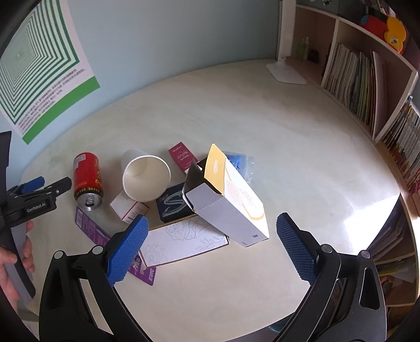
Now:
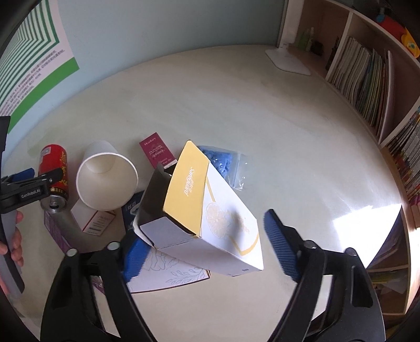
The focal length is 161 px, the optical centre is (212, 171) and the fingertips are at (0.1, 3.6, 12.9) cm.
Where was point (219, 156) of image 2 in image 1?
[231, 158]
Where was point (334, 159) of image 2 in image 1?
[329, 157]
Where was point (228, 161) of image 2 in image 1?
[238, 161]
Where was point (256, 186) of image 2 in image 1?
[261, 180]
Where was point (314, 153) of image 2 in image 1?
[310, 153]
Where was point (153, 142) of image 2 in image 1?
[179, 149]
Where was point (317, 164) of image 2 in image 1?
[313, 162]
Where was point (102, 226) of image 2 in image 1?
[138, 217]
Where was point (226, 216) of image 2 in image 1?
[239, 191]
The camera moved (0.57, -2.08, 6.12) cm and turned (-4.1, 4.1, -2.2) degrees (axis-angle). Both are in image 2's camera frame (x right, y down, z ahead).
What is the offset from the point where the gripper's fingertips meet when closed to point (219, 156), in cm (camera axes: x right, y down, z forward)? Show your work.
In image 1: (231, 158)
Lens distortion: small
Without the rotation = (231, 158) rotated by (4.1, -4.1, 2.2) degrees = (220, 147)
Disparity in y = 147 − 156 = -9 px, too small to triangulate
Depth ≈ 20.4 cm
Right of the camera = (x − centre x) × depth ÷ focal length = (219 − 212) × 20.4 ÷ 161 = 0.9 cm
Down from the camera = (y − centre y) × depth ÷ focal length = (156 − 171) × 20.4 ÷ 161 = -1.9 cm
From the fingertips = (right, down, depth) − fingertips = (0.9, -1.9, 20.4) − (0.1, 3.6, 12.9) = (0.8, -5.5, 7.5) cm
Between the fingers? no
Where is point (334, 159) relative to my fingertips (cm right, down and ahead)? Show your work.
In image 1: (329, 157)
Lens distortion: too large to triangulate
Depth ≈ 22.4 cm
Right of the camera ≈ 21.7 cm
Down from the camera ≈ -2.1 cm
From the fingertips = (right, down, depth) − fingertips = (21.7, -2.1, 22.4) − (0.1, 3.6, 12.9) = (21.6, -5.7, 9.5) cm
Between the fingers? no
